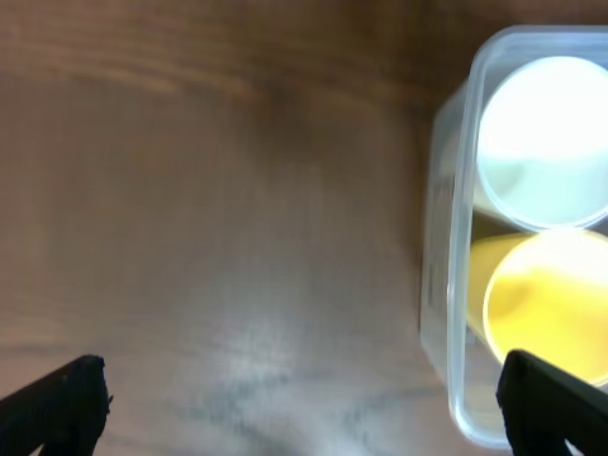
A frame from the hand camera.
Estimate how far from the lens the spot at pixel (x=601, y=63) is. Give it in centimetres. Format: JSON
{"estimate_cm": 19}
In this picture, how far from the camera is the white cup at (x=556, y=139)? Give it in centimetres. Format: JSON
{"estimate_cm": 19}
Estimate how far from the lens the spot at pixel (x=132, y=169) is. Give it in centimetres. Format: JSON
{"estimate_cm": 28}
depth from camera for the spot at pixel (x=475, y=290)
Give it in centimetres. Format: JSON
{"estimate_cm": 21}
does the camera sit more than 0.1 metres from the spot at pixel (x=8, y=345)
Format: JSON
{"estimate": true}
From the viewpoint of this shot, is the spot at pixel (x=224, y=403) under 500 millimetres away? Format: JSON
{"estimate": true}
